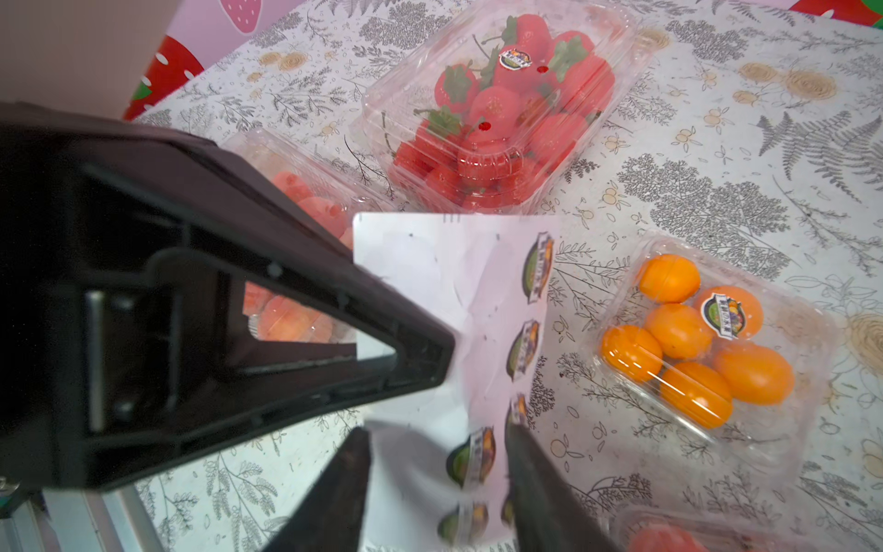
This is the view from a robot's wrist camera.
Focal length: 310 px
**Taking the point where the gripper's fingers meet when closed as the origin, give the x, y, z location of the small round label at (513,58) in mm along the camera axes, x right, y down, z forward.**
54, -190, 123

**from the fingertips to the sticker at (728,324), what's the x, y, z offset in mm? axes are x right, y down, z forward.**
161, -22, 75

